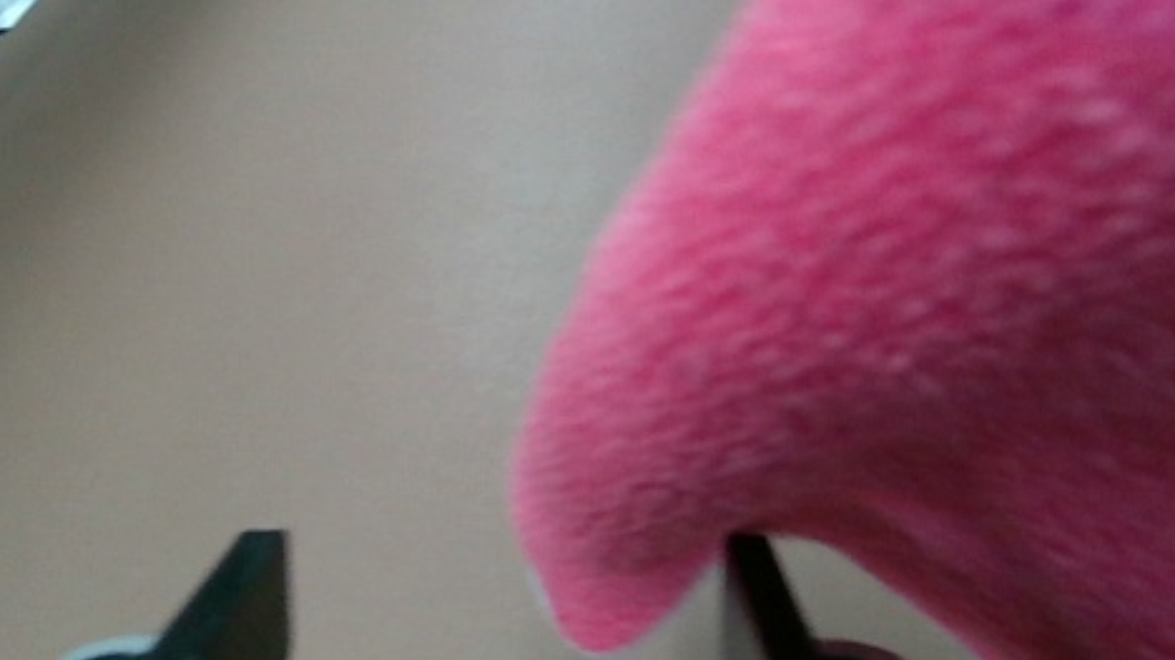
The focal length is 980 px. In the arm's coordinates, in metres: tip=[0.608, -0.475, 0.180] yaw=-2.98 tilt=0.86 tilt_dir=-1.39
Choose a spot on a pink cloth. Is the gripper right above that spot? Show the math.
Pink cloth: at (970, 297)
Spot straight below the gripper: below the picture
Offset right in the picture ≈ 0.046 m
Offset up in the picture ≈ -0.024 m (as if seen from straight overhead; perspective puts the point's pixel above the landing spot)
Picture right, in the arm's axes = (cos(yaw), sin(yaw)) = (cos(-2.98), sin(-2.98)) = (-0.987, -0.161)
Picture up, in the arm's axes = (-sin(yaw), cos(yaw)) = (0.161, -0.987)
Move = offset right × picture right + offset up × picture up = 0.046 × (-0.987, -0.161) + (-0.024) × (0.161, -0.987) = (-0.049, 0.016) m
New position = tip + move = (0.608, -0.475) + (-0.049, 0.016) = (0.559, -0.459) m
Distance to move = √((-0.049)² + 0.016²) = 0.052 m
Lined up (within 0.02 m)? 0.052 ≥ 0.02, so no
